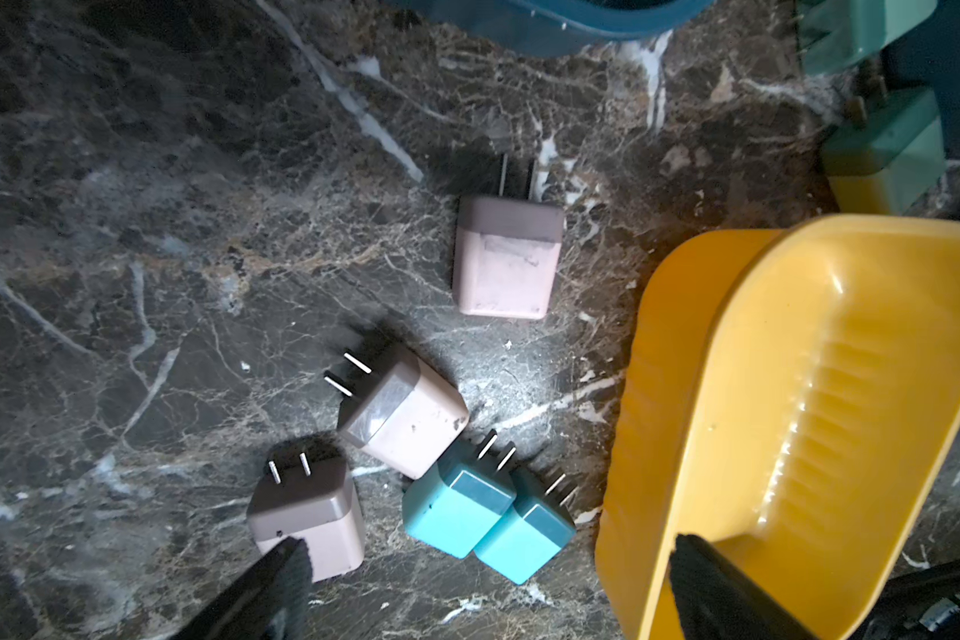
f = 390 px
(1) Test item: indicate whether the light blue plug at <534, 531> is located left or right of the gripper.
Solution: Right.
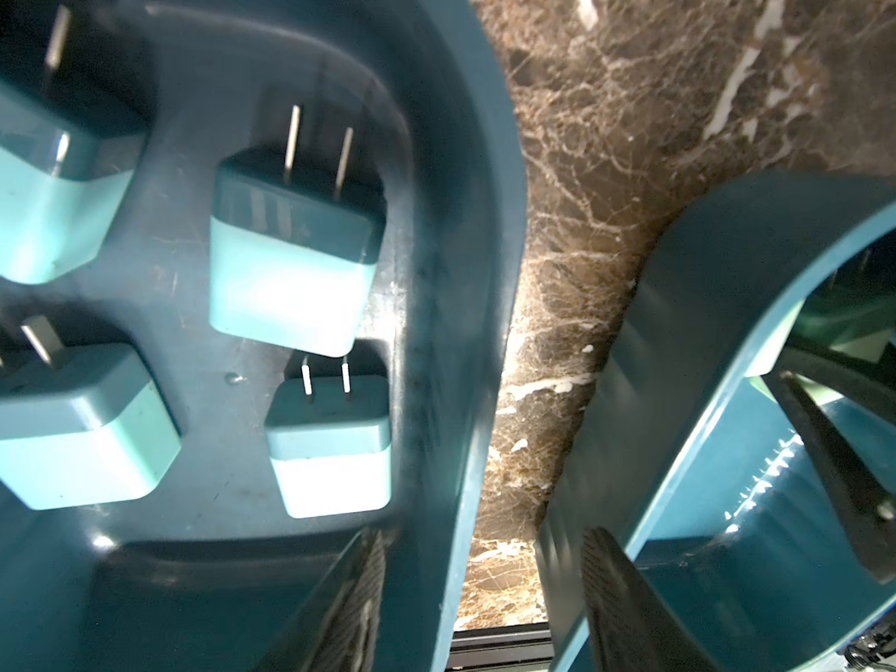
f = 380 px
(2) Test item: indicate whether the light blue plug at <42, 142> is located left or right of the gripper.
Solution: Left.
